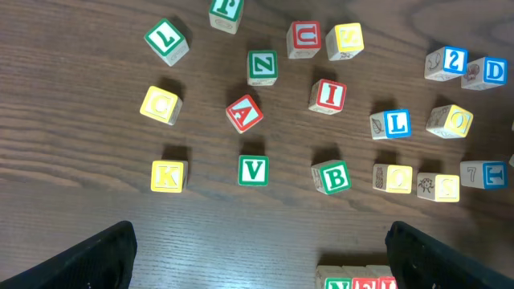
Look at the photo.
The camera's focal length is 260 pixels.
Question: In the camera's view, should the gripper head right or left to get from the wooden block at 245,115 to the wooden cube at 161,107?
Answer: left

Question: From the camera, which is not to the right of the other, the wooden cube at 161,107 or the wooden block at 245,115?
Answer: the wooden cube

